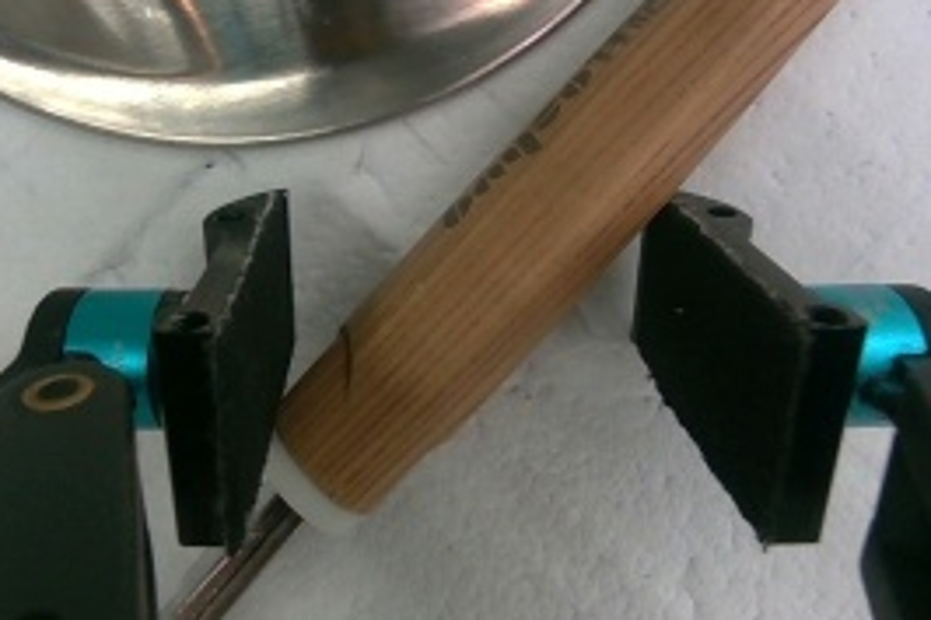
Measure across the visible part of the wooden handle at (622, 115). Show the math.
Real span ≈ 1.7 cm
Edge pixels: (579, 76), (688, 175)
Span in the image = sqrt((688 - 579)^2 + (175 - 76)^2) = 147 px
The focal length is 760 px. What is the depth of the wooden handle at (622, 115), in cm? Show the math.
Depth = focal length * real span / span in the image = 760 * 1.7 / 147 = 8.8 cm
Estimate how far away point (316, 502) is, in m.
0.087
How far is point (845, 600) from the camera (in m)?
0.105
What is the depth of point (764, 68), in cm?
9.0
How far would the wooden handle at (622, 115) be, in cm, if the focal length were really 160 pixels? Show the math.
Depth = focal length * real span / span in the image = 160 * 1.7 / 147 = 1.9 cm
